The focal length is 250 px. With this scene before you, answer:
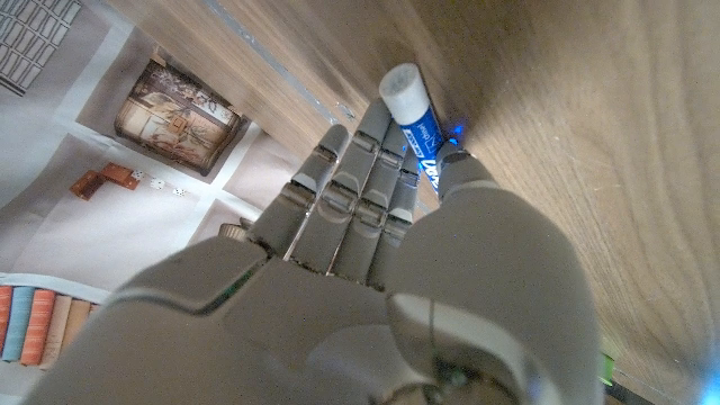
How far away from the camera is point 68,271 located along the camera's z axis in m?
0.37

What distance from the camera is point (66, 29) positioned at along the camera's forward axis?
0.32 m

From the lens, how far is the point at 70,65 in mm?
335
